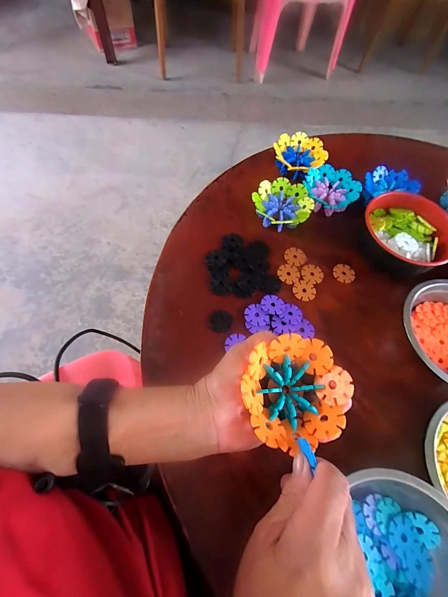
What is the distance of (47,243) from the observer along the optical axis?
101.0 centimetres

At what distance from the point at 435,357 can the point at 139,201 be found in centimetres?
113.3

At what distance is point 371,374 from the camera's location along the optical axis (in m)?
0.34

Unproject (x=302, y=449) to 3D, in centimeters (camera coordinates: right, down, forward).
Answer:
(5.7, 11.0, 19.7)

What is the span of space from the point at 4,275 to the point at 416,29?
220.9cm

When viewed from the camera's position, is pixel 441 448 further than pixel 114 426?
Yes

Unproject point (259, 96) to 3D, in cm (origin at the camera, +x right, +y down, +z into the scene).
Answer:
(17.8, -100.7, 134.6)

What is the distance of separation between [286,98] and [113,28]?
1070 mm

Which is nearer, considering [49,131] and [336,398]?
[336,398]

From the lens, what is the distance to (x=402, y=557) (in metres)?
0.25

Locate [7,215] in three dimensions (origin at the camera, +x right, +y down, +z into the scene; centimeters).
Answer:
(-85.5, -32.8, 106.2)

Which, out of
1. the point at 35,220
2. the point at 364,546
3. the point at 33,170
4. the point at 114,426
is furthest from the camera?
the point at 33,170

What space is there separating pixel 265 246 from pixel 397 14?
1646mm

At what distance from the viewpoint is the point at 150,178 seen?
1.19 metres

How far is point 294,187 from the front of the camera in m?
0.42

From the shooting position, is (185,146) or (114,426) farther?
(185,146)

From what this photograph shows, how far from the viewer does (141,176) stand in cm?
119.7

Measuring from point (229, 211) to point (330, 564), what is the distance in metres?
0.41

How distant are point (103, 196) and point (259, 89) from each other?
960 millimetres

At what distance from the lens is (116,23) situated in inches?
58.09

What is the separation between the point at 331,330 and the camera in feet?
1.20

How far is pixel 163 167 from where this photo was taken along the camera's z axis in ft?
4.02

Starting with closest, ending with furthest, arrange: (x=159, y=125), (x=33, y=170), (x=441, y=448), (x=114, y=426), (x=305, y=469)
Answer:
(x=305, y=469)
(x=114, y=426)
(x=441, y=448)
(x=33, y=170)
(x=159, y=125)
